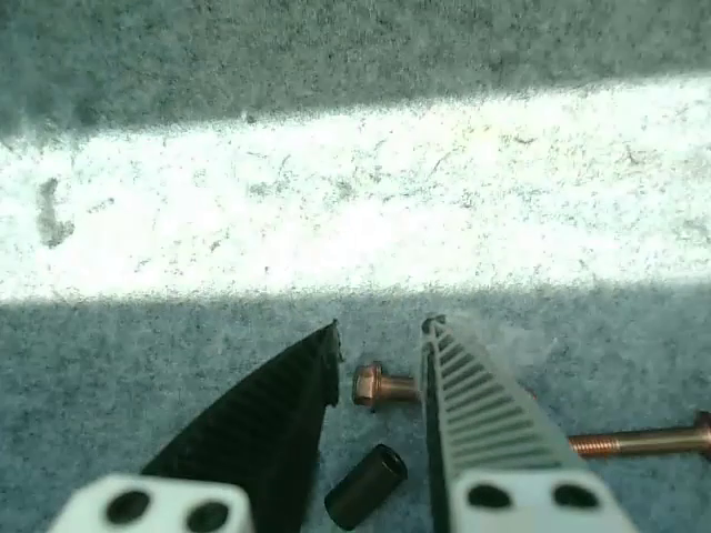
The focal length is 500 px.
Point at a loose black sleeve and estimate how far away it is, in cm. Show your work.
Position in the image: (367, 484)
Edge pixels: (350, 472), (381, 503)
Size in the image = √((381 - 350)² + (503 - 472)²) = 44 px
Actual size ≈ 1.7 cm
Depth = focal length × actual size / size in the image = 500 × 1.7 / 44 = 19.3 cm
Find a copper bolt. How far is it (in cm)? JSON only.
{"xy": [380, 384], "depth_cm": 20.6}
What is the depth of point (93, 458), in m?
0.217
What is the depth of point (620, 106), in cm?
19.1
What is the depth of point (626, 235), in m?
0.199
